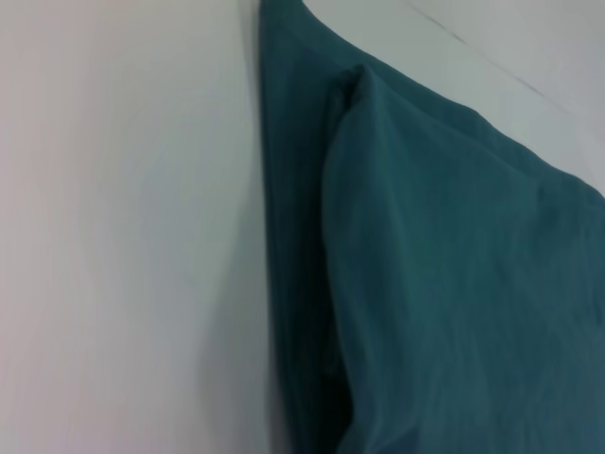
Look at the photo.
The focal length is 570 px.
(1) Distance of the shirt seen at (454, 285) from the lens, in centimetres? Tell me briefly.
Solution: Seen from the camera, the shirt seen at (454, 285) lies at a depth of 28.3 cm.
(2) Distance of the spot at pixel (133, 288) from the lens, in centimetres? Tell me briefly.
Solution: Seen from the camera, the spot at pixel (133, 288) lies at a depth of 18.9 cm.
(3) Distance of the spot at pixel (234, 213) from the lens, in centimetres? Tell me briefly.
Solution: Seen from the camera, the spot at pixel (234, 213) lies at a depth of 22.9 cm.
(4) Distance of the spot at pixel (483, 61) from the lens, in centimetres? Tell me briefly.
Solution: Seen from the camera, the spot at pixel (483, 61) lies at a depth of 45.2 cm.
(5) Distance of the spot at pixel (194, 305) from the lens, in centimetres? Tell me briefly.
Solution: Seen from the camera, the spot at pixel (194, 305) lies at a depth of 20.1 cm.
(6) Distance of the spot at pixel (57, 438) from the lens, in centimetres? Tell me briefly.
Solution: Seen from the camera, the spot at pixel (57, 438) lies at a depth of 15.8 cm.
